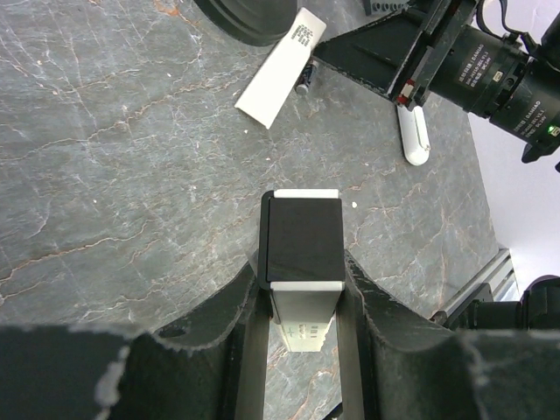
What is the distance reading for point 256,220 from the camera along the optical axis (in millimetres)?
265

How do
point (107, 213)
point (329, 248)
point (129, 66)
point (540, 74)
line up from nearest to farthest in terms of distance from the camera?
point (329, 248), point (107, 213), point (129, 66), point (540, 74)

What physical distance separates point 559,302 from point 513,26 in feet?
1.760

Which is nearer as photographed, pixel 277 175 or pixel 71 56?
pixel 71 56

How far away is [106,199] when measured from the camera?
196mm

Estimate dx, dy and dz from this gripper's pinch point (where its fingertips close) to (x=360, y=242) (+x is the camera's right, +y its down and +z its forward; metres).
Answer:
(0.066, 0.011, 0.203)

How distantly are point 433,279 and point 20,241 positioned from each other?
422mm

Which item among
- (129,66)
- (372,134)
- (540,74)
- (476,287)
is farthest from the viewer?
(476,287)

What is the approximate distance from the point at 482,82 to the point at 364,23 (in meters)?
0.218

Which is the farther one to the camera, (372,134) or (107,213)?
(372,134)

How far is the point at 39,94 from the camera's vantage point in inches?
7.21

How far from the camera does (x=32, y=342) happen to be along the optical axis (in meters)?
0.035

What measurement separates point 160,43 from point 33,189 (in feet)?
0.381

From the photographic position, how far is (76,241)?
0.600ft

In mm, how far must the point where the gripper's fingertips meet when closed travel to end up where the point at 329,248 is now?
51

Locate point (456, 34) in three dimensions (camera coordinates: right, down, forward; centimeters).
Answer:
(12.7, -12.7, 26.1)

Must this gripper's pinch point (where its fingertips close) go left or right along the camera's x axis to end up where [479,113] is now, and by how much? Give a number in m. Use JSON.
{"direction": "right", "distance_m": 0.150}

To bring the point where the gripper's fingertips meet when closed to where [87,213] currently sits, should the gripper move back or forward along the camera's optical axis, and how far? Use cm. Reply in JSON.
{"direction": "forward", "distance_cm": 3.9}

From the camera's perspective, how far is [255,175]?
0.271m

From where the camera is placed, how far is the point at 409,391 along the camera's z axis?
0.049 meters

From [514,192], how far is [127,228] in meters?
0.740

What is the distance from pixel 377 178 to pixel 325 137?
90mm

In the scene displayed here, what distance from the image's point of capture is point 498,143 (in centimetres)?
71.0

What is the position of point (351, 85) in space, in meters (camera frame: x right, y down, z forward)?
(0.075, -0.131, 0.391)

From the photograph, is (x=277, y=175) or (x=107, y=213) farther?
(x=277, y=175)

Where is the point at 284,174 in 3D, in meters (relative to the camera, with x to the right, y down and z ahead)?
(0.004, -0.027, 0.293)

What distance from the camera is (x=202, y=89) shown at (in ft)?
0.825
